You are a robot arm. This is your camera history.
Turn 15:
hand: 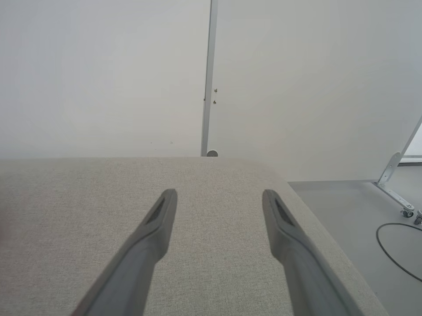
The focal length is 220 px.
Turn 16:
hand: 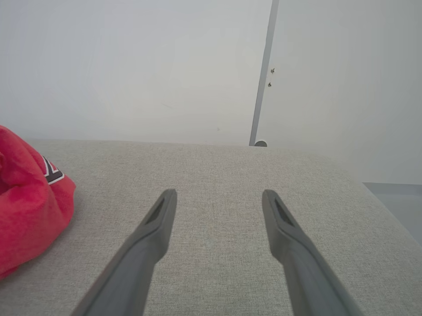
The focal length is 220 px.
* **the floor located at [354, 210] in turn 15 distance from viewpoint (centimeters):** 98.7
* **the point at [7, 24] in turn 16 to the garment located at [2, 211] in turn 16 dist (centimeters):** 56.2
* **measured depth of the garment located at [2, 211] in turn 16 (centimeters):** 17.0
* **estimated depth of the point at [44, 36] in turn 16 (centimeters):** 50.2
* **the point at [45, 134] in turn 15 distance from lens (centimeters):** 63.1
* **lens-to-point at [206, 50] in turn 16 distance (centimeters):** 54.1
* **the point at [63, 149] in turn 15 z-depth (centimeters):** 66.4
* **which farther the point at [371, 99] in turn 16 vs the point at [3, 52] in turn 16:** point at [371, 99] in turn 16
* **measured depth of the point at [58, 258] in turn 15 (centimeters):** 26.4
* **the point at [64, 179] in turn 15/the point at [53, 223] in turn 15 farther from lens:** point at [64, 179] in turn 15
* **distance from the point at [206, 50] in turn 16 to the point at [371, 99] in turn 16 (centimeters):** 53.2
